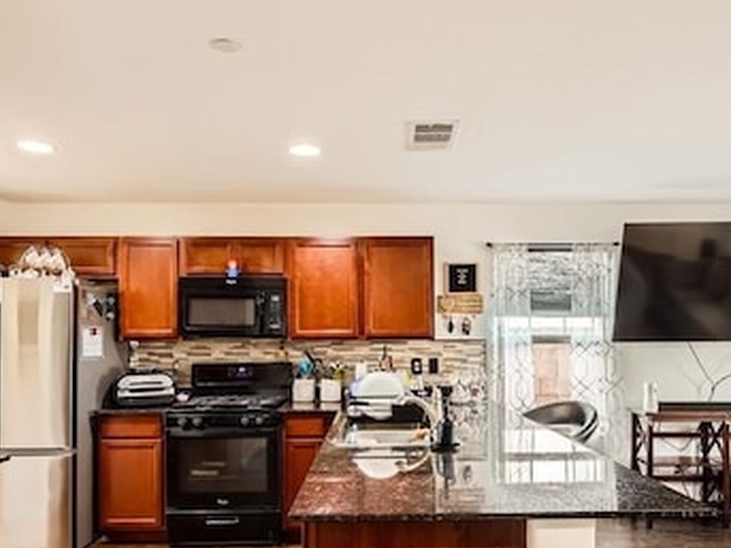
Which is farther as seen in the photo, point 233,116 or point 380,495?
point 233,116

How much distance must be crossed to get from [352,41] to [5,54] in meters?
1.25

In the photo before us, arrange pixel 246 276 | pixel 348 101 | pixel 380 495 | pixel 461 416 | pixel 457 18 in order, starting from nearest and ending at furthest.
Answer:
pixel 380 495 → pixel 457 18 → pixel 348 101 → pixel 461 416 → pixel 246 276

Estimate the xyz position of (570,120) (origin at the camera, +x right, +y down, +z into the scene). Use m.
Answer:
(0.96, -0.71, 3.19)

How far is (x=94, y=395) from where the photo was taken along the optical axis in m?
4.43

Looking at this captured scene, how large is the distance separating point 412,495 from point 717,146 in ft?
9.30

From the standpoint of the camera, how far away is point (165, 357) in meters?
5.05

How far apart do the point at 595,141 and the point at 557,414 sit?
6.14ft

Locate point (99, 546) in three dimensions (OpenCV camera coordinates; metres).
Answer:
(-1.78, 1.82, 4.30)

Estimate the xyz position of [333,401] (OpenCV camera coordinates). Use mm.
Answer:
(-231, 939, 4761)

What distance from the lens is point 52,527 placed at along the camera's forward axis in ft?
13.2

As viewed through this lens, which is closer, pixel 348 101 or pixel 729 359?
pixel 348 101

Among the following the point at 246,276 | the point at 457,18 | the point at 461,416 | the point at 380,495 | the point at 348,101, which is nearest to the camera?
the point at 380,495

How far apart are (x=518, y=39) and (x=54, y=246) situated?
378cm

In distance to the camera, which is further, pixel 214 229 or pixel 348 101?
pixel 214 229

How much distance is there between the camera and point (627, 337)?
15.9 ft

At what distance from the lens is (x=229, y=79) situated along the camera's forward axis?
2.71m

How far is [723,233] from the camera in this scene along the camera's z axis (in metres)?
4.76

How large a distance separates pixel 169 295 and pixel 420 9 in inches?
130

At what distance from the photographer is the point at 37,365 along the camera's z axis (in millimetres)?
4080

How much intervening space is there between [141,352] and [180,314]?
53 cm

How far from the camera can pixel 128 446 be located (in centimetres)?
440

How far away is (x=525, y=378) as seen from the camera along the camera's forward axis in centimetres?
501
